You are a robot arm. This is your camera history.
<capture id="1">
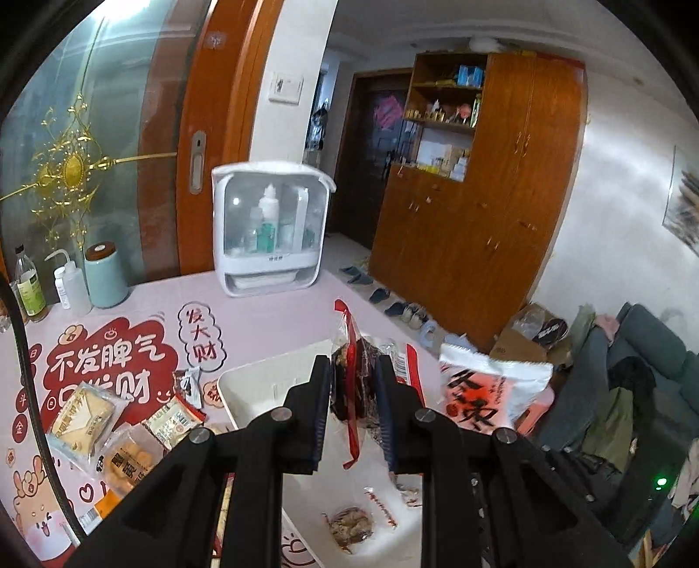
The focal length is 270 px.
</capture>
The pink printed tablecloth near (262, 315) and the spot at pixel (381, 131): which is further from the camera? The spot at pixel (381, 131).
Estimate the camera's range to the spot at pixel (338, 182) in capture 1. Approximately 3.21m.
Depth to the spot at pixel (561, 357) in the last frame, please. Approximately 1.22m.
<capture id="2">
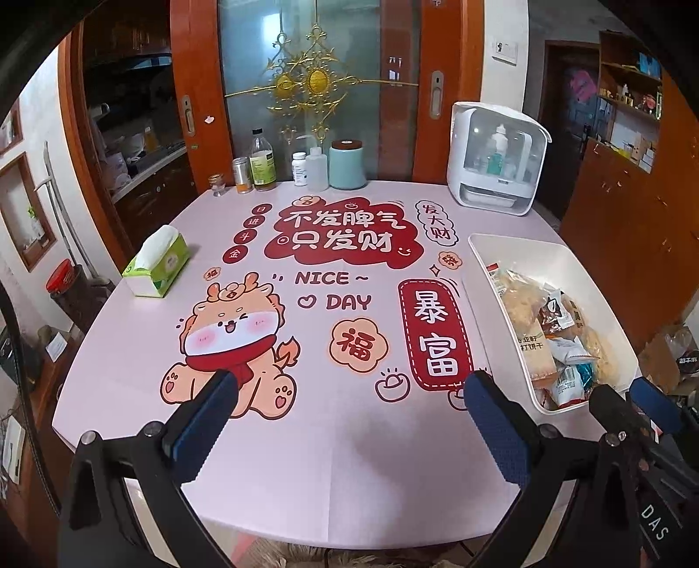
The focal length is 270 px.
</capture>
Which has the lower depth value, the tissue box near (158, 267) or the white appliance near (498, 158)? The tissue box.
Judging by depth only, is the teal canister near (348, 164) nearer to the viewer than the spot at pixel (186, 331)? Nope.
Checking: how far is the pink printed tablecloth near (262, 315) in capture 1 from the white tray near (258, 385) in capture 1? Approximately 0.24m.
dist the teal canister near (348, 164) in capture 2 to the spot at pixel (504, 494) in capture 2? Approximately 0.79m.
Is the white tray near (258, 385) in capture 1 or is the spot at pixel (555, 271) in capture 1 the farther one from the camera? The spot at pixel (555, 271) in capture 1.
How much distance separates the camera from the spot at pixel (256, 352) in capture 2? Approximately 0.36m.
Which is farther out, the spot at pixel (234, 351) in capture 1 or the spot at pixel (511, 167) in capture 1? The spot at pixel (511, 167) in capture 1.
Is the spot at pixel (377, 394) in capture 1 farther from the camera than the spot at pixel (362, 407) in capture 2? Nope.
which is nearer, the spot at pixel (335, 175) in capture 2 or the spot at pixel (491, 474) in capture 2 The spot at pixel (491, 474) in capture 2.
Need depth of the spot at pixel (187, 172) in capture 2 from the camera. Approximately 1.60m.
